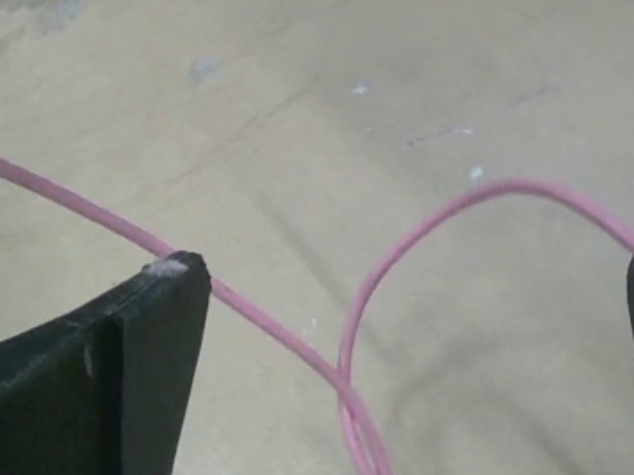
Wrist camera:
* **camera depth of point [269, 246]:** 12.4 in.
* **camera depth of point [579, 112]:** 11.7 in.
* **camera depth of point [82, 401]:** 4.0 in.
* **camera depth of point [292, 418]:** 10.9 in.
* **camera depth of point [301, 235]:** 12.3 in.
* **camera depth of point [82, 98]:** 15.5 in.
